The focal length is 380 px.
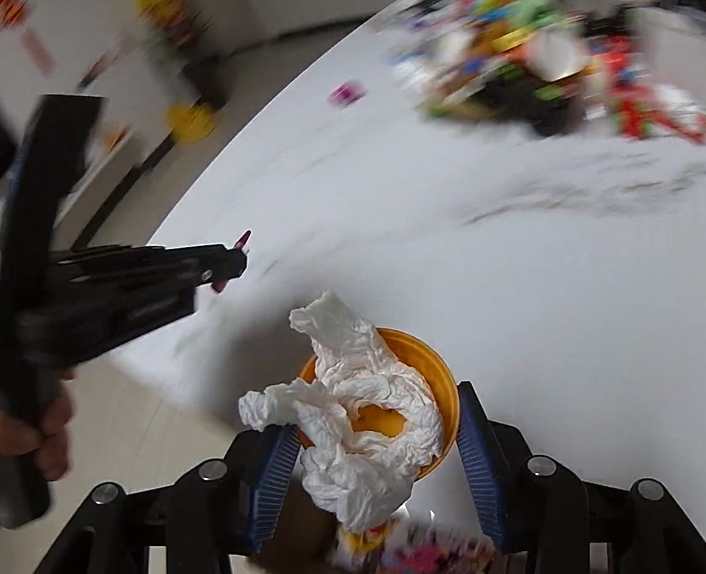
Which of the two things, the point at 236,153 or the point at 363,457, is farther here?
the point at 236,153

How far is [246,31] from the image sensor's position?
3363 mm

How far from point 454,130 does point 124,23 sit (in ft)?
9.43

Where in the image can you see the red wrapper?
[242, 240]

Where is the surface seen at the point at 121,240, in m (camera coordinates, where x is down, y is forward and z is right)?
(-0.289, 1.972, -1.390)

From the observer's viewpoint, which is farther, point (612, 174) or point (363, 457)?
point (612, 174)

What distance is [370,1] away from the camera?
2.72 meters

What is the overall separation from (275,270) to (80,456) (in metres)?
1.60

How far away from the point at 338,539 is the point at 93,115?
2.818ft

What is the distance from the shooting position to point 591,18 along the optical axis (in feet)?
1.29

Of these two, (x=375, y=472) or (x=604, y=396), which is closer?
(x=375, y=472)

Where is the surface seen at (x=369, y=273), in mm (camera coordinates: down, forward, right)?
(-10, 288, 12)

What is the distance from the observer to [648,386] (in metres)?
0.17

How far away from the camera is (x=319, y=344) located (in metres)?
0.12

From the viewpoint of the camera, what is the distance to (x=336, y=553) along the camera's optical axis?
68.4 cm

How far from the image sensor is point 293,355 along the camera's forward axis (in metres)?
0.27

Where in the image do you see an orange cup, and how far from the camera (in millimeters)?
(431, 369), 117 millimeters

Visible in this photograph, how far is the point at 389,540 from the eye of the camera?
66.4cm

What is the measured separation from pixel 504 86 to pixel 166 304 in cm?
33.6
